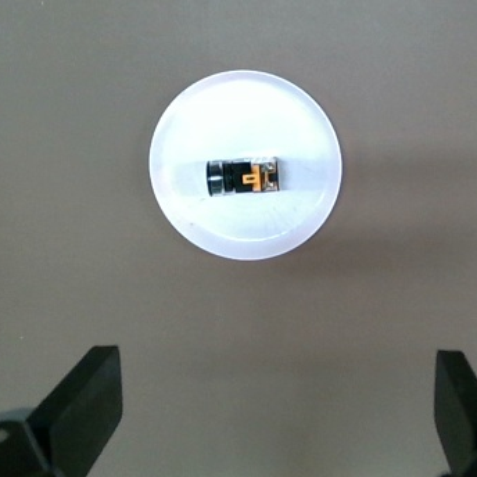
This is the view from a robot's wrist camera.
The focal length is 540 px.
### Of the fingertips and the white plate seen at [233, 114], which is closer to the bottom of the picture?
the fingertips

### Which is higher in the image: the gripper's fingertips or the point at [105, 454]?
the gripper's fingertips

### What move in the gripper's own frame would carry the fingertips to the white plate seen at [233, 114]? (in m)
0.067 left, 0.070 up, 0.367 forward

